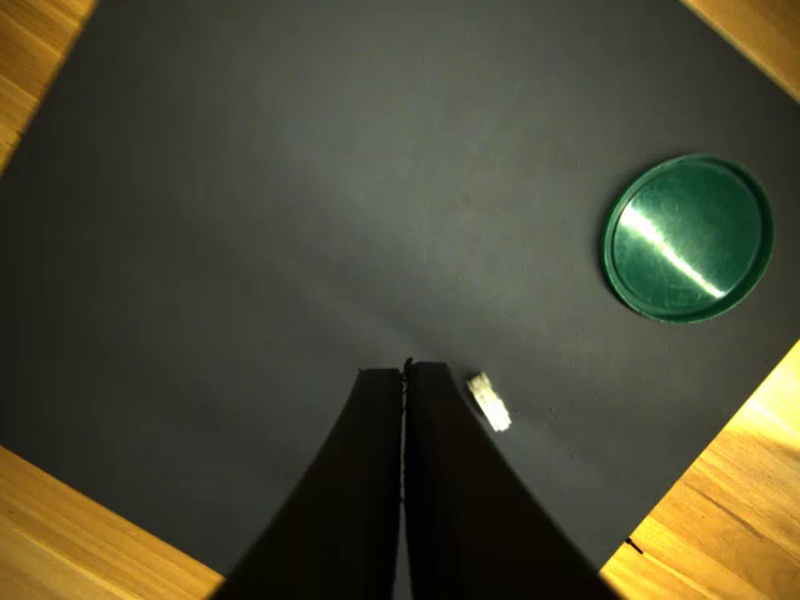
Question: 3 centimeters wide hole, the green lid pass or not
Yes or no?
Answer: no

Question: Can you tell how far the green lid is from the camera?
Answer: 33.7 centimeters, roughly.

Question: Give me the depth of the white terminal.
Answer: Roughly 32.8 centimeters.

